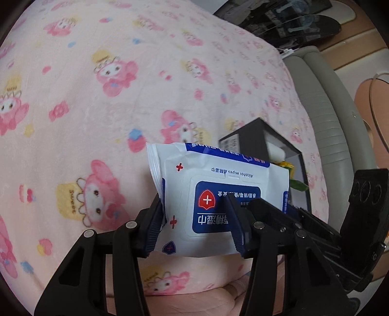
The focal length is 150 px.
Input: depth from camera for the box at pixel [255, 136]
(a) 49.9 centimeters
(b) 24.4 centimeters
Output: b
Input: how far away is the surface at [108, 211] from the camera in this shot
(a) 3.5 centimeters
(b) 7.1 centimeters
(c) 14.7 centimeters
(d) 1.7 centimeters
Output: c
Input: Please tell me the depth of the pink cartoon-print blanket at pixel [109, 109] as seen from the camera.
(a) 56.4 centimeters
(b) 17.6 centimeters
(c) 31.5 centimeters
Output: b
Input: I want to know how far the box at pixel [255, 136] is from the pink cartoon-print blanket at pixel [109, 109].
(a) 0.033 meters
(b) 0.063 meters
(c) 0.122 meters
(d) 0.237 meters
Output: d
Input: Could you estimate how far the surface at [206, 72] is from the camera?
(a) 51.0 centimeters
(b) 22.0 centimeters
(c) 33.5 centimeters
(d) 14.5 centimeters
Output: c
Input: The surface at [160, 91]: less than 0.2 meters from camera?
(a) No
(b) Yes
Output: a
